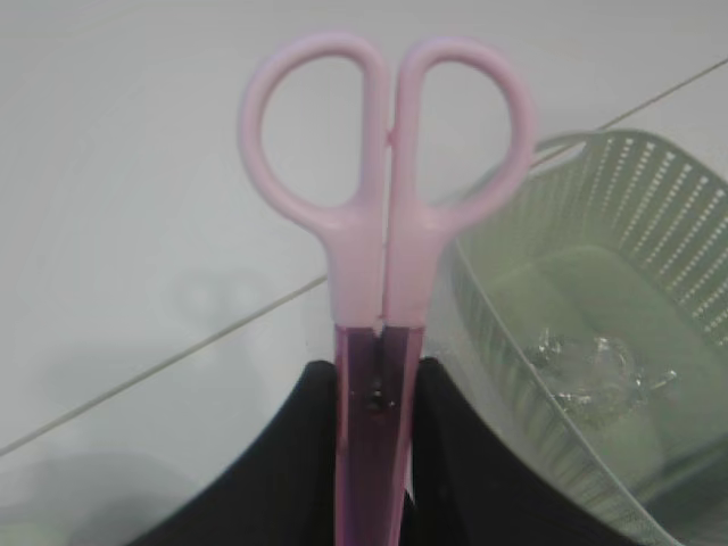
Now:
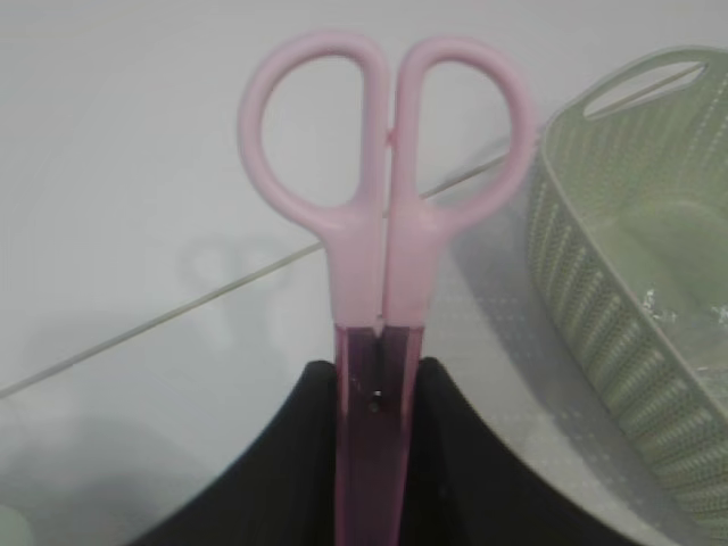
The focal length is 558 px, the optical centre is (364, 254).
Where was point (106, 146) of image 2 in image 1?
[108, 216]
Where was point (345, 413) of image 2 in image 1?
moved
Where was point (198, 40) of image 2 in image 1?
[184, 118]
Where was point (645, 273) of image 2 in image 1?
[557, 308]
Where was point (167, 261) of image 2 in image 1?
[163, 314]
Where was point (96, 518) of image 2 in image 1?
[111, 530]
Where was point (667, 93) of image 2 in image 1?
[558, 166]
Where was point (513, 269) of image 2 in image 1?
[450, 308]
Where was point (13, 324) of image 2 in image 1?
[35, 374]
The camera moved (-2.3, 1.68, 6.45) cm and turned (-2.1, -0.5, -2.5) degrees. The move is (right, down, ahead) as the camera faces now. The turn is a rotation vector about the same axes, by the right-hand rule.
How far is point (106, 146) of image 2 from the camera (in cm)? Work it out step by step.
Same point in image 1: (108, 216)
Lens distortion: small
With the camera's turn undone = (108, 216) rotated by (2.1, 0.5, 2.5) degrees = (115, 185)
Parallax in y = 185 − 146 = 39 px
Pixels from centre = 185 − 254 = -69 px
Depth = (focal length × move down − pixels from centre × move ahead) ÷ parallax = (558 × 1.68 − (-69) × 6.45) ÷ 39 = (937.44 − (-445.05)) ÷ 39 = 1382.49 ÷ 39 = 35.4 cm
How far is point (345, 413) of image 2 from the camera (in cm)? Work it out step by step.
Same point in image 1: it moved, so can't triangulate
Estimated depth ≈ 10.9 cm
